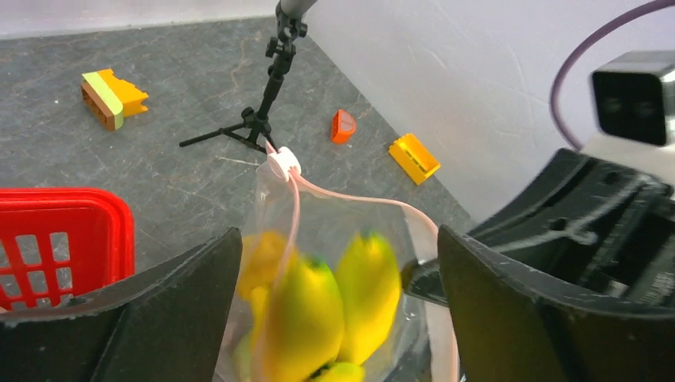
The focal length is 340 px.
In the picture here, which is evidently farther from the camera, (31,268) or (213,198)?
(213,198)

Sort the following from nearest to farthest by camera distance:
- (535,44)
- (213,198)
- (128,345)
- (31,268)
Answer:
(128,345)
(31,268)
(213,198)
(535,44)

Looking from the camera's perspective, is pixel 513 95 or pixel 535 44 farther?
pixel 513 95

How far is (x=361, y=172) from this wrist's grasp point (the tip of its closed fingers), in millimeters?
520

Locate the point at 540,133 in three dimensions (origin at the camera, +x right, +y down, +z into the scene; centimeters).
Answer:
(36.0, -10.7, 62.3)

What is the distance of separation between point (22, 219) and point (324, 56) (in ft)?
2.356

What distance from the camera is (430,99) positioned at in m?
0.736

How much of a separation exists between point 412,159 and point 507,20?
297 mm

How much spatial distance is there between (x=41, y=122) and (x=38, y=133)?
0.019 m

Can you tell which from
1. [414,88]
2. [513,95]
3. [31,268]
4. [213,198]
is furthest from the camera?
[414,88]

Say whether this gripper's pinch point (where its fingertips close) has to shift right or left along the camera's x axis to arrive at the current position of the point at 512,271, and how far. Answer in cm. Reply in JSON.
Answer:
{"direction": "right", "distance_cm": 4.8}

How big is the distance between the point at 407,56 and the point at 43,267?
692 millimetres

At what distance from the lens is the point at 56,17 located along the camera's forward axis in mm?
525

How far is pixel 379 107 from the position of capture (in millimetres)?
799

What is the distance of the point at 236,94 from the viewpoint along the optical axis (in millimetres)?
624

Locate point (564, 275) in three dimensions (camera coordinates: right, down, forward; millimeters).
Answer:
(113, 43, 174)

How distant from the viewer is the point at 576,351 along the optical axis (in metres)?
0.061

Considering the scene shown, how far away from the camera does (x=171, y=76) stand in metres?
0.579

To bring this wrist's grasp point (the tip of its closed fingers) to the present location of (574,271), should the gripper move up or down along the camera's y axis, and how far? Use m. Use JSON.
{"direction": "down", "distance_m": 0.022}

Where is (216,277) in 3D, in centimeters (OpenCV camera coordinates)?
(-4.4, 3.0, 11.9)

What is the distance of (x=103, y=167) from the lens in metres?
0.451

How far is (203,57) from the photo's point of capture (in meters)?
0.634

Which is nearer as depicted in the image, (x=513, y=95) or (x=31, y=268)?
(x=31, y=268)

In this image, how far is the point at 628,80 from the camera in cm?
17.2

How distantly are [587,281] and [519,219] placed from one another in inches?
1.66

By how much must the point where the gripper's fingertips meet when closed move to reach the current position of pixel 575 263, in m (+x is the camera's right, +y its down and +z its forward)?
(0.119, 0.018, 0.022)

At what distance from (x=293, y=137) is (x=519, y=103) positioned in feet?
1.374
